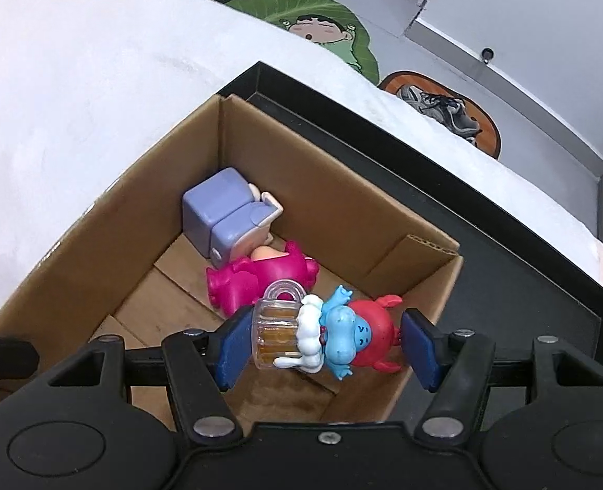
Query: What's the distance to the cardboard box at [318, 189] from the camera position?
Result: 0.213 m.
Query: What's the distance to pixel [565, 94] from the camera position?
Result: 1.023 m.
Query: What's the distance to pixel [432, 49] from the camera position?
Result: 1.158 m.
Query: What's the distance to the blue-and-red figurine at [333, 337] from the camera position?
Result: 0.127 m.
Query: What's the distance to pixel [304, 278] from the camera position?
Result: 0.234 m.
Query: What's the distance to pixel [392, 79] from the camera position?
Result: 1.058 m.
